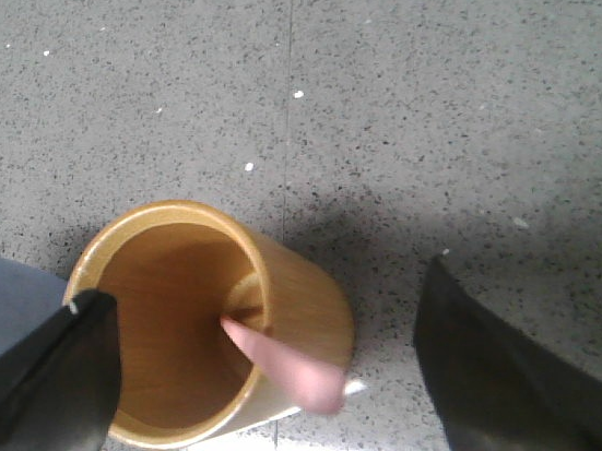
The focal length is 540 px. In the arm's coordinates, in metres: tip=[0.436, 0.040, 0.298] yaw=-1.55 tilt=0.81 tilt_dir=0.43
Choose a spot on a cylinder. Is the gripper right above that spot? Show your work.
Cylinder: at (301, 299)
Going straight down, the gripper lands at: (280, 326)
Error right in the picture ≈ -0.020 m (as if seen from straight overhead; perspective puts the point's pixel right of the landing spot)
Error up in the picture ≈ 0.016 m
Picture right, in the arm's axes = (cos(yaw), sin(yaw)) = (cos(-1.55), sin(-1.55)) = (0.021, -1.000)
Picture up, in the arm's axes = (-sin(yaw), cos(yaw)) = (1.000, 0.021)
Move = error right * picture right + error up * picture up = -0.020 * (0.021, -1.000) + 0.016 * (1.000, 0.021) = (0.016, 0.020) m
New position = tip + move = (0.436, 0.040) + (0.016, 0.020) = (0.452, 0.060) m
Length of the move = sqrt(0.016^2 + 0.020^2) = 0.026 m
Lined up (within 0.02 m)? 0.026 >= 0.02, so no
